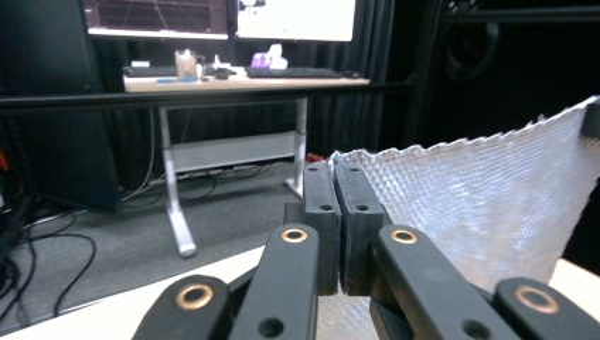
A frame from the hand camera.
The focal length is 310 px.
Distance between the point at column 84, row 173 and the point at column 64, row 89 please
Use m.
0.36 meters
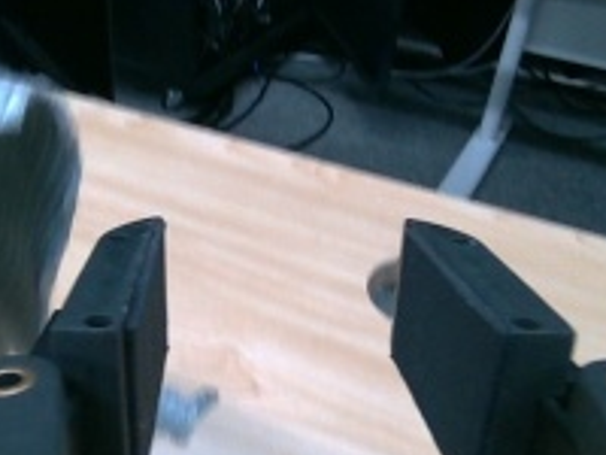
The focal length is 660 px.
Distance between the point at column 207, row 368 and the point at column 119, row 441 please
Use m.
0.21 meters
